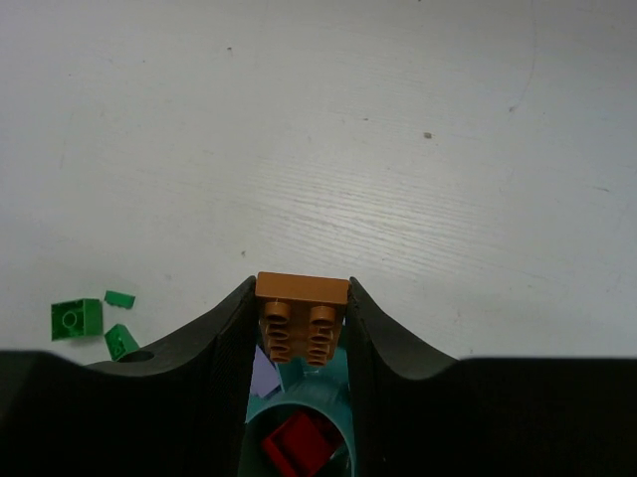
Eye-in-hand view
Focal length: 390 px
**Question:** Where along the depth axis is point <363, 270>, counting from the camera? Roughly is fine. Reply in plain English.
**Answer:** Close to 321 millimetres.

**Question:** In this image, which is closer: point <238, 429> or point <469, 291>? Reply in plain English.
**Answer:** I'd say point <238, 429>.

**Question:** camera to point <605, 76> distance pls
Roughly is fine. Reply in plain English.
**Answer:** Maybe 325 millimetres.

